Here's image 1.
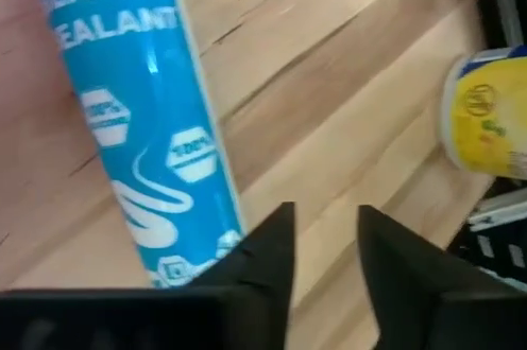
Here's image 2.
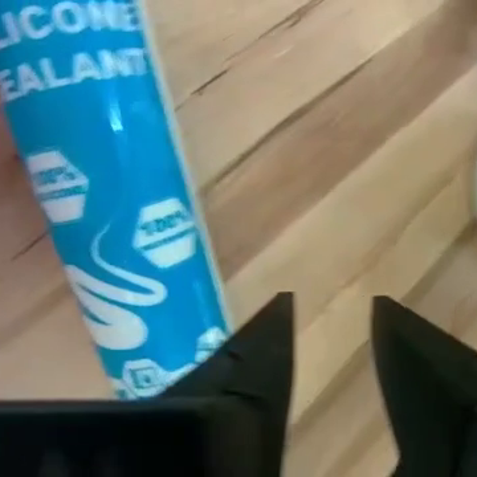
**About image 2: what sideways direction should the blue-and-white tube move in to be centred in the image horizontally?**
Right.

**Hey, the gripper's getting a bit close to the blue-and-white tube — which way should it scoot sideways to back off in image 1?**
Right.

